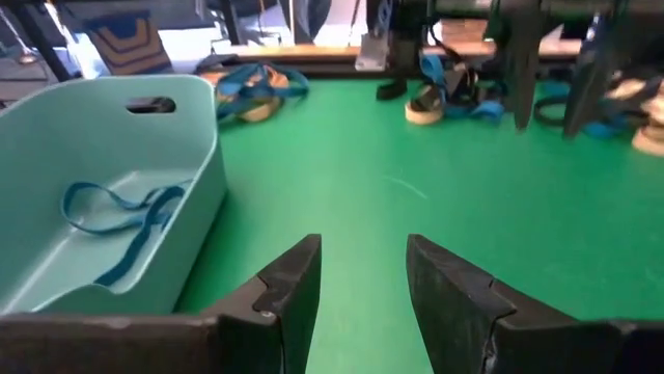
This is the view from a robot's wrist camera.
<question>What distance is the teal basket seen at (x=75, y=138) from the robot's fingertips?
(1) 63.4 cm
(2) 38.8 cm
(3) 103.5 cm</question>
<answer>2</answer>
